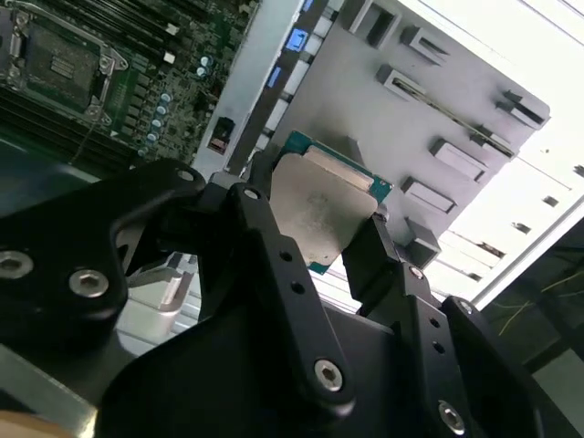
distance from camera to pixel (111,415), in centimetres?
~5.1cm

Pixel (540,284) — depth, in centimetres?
~145.5cm

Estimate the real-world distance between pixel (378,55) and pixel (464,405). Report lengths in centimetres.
~30.8cm

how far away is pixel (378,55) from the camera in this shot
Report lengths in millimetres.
~317mm

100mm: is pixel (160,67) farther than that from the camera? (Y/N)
Y

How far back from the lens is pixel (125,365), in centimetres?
~6.0cm

